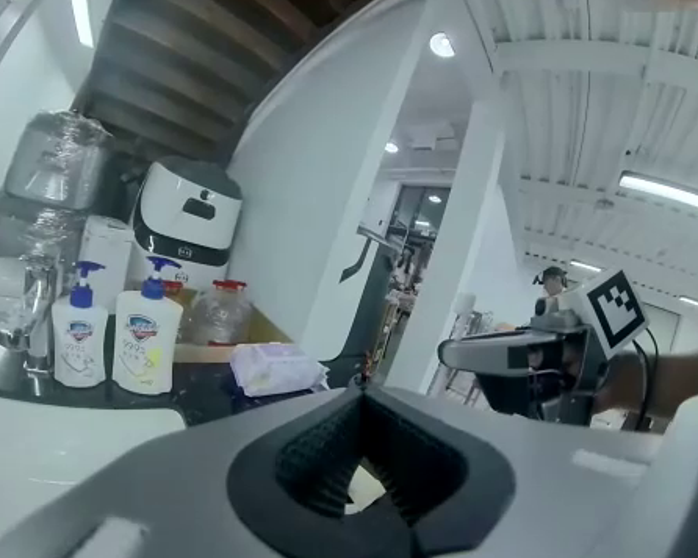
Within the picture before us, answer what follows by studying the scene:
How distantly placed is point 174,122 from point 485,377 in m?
2.374

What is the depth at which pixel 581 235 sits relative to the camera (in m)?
2.942

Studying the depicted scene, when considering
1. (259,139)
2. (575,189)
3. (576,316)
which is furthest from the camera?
(575,189)

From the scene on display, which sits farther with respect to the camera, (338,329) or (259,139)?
(259,139)

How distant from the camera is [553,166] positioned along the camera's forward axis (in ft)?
6.388

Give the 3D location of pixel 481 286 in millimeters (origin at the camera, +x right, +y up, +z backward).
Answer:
(2850, -173, -4644)

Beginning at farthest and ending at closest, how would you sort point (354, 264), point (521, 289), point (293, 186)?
point (521, 289) > point (354, 264) > point (293, 186)

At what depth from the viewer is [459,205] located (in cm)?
143.2

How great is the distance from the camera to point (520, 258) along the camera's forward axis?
4.232 meters

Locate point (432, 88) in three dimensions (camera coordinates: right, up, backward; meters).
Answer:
(0.930, 2.221, -2.181)

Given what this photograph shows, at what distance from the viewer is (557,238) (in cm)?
339.9

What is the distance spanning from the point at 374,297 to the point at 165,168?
55.09 inches

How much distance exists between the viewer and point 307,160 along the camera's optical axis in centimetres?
111.4

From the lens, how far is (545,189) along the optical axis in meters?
2.278

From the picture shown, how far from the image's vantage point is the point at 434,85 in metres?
2.124

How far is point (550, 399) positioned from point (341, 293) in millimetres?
1186

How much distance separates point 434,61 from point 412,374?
290.0cm

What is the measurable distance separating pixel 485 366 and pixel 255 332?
1.075 metres

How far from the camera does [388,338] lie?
198.1cm

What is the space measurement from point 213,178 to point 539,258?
5.474m

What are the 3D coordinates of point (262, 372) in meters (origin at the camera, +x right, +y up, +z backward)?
(-0.148, -0.158, -0.376)

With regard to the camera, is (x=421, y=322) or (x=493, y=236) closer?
(x=421, y=322)
